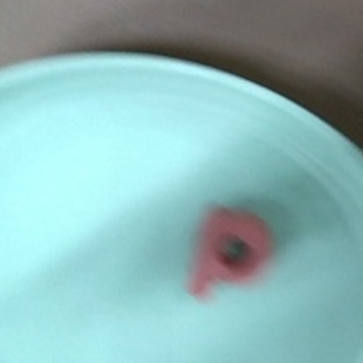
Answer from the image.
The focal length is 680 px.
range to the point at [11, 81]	0.199m
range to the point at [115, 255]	0.239m
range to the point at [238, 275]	0.230m
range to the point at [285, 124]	0.197m
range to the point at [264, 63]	0.211m
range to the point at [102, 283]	0.245m
